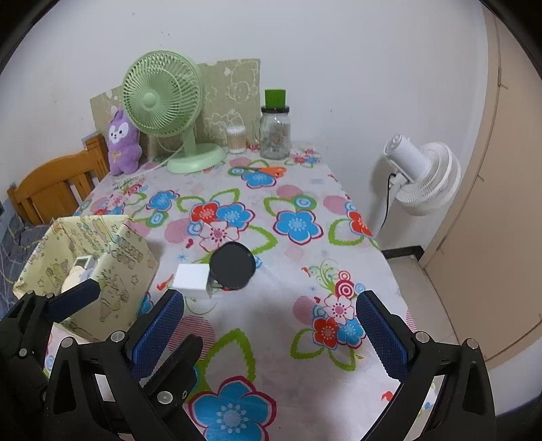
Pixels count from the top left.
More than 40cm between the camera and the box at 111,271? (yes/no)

No

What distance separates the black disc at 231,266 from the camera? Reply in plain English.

Estimated at 25.3cm.

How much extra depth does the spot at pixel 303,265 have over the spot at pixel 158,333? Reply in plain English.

About 21.1cm further away.

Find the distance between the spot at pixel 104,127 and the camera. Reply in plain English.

Approximately 49.9cm.

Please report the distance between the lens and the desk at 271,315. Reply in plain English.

Somewhere near 23.3cm.

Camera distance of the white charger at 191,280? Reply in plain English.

About 23.9cm.

